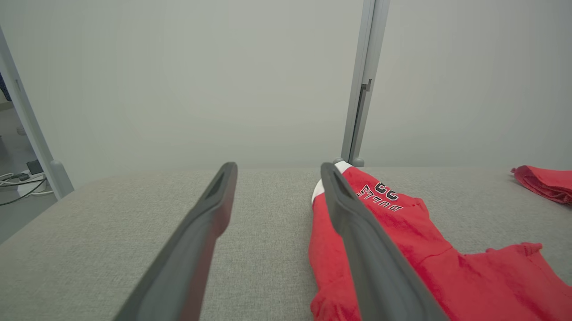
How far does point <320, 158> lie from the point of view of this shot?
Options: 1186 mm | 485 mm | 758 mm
758 mm
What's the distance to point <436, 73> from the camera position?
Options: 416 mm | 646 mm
646 mm
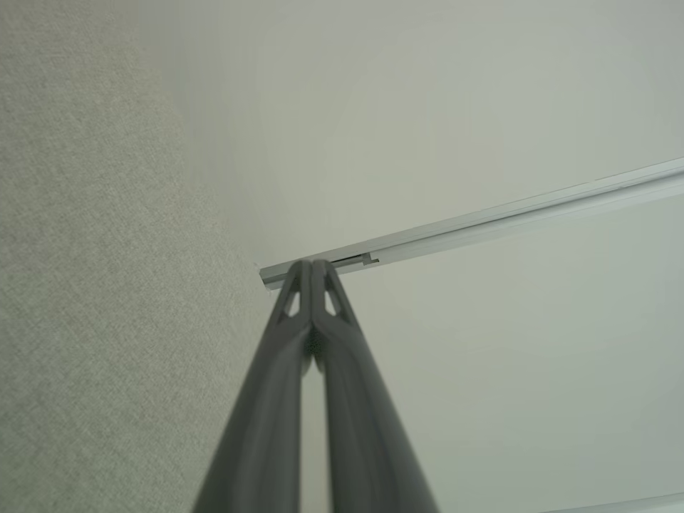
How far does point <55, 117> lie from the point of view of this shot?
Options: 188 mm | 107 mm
188 mm
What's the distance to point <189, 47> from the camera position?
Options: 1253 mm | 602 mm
602 mm
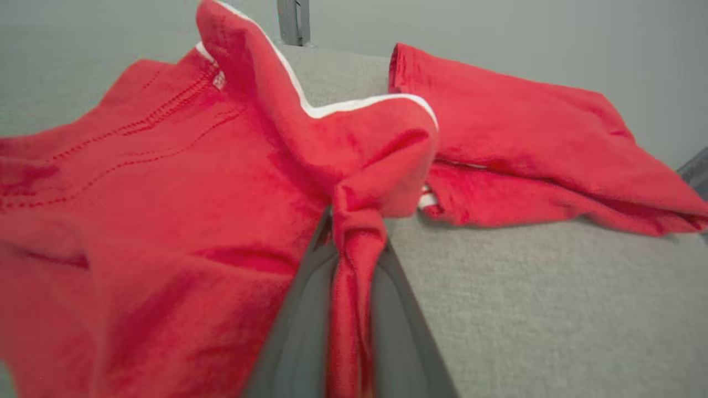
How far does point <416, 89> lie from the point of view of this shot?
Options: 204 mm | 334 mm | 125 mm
204 mm
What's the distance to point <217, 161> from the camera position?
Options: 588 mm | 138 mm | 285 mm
138 mm
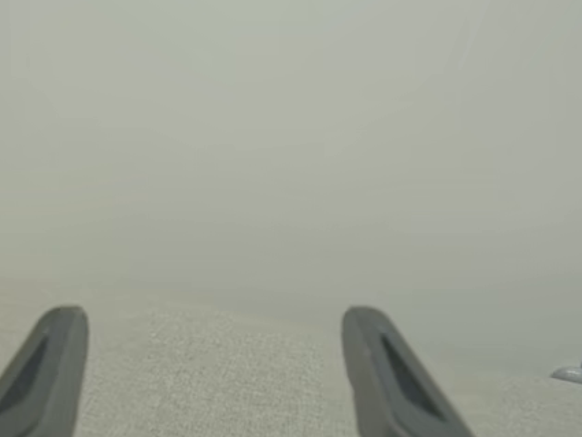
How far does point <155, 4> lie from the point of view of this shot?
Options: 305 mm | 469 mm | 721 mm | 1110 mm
721 mm
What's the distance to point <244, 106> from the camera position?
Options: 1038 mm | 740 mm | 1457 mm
740 mm
